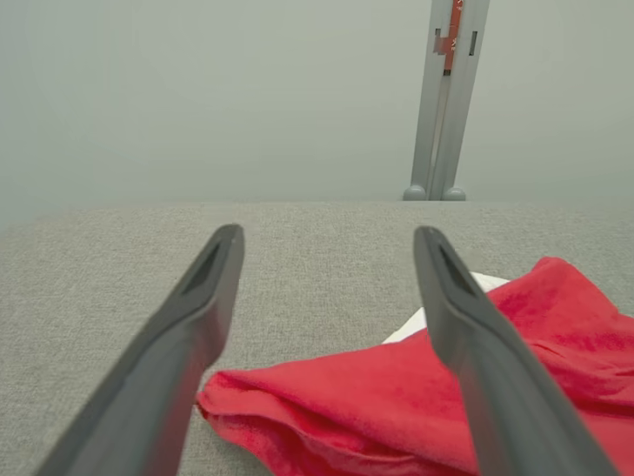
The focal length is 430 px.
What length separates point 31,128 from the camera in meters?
0.684

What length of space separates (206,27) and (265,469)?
1.960ft

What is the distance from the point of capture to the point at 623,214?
0.423 m

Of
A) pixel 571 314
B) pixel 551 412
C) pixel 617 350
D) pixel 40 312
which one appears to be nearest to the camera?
pixel 551 412

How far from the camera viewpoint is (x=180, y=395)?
72mm

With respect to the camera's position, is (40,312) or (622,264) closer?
(40,312)

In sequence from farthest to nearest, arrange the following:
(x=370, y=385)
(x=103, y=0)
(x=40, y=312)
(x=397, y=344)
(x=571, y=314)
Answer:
(x=103, y=0) → (x=40, y=312) → (x=571, y=314) → (x=397, y=344) → (x=370, y=385)

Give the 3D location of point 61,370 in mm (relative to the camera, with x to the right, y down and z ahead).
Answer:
(-154, 80, 257)

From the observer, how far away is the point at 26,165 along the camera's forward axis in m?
0.720

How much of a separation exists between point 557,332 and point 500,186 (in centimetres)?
54.2

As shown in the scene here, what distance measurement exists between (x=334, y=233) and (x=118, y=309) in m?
0.184

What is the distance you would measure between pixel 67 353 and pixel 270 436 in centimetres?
15.9

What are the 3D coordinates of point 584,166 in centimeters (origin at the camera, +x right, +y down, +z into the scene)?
(46.5, -12.4, 72.3)

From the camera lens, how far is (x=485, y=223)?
15.85 inches

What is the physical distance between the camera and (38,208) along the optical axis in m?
0.764

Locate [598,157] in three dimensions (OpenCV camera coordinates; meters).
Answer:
(0.484, -0.139, 0.712)

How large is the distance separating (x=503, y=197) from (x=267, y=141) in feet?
1.415

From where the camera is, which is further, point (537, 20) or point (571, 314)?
point (537, 20)

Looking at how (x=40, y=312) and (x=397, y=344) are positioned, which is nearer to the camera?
(x=397, y=344)

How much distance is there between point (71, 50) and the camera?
0.620 m

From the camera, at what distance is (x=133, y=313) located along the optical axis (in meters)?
0.294

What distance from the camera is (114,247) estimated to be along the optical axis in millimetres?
367

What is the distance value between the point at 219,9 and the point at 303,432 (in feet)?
1.971
